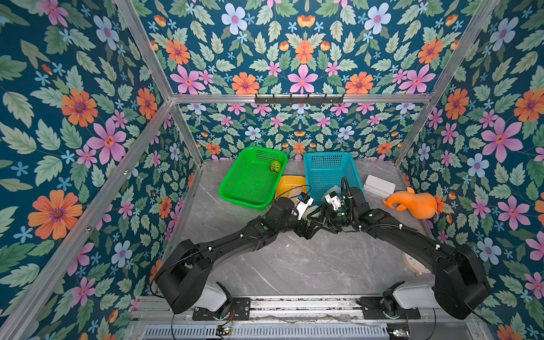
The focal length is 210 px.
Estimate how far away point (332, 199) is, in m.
0.801
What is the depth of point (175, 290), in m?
0.433
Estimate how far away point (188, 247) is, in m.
0.448
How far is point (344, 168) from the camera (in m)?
1.147
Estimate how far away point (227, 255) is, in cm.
50.2
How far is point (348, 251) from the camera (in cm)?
89.2
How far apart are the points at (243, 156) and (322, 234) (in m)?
0.590
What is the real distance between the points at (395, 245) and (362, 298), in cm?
34.1
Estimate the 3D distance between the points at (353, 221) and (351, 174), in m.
0.464
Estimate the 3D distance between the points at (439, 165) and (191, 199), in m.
1.208
